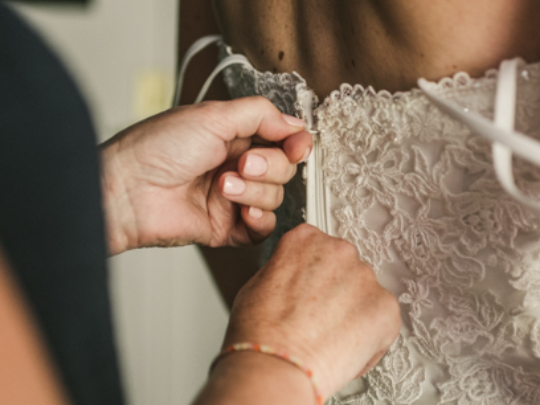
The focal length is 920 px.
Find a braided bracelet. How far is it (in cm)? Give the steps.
Location: (285, 359)
Opposite edges: (232, 344), (323, 401)
Size in the image = √((323 - 232)² + (401 - 344)²) = 107 px
Actual size ≈ 5.6 cm
Distance = focal length × actual size / size in the image = 920 × 5.6 / 107 = 48.1 cm
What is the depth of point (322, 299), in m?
0.531
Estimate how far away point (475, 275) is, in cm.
61.8
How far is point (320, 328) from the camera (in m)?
0.511
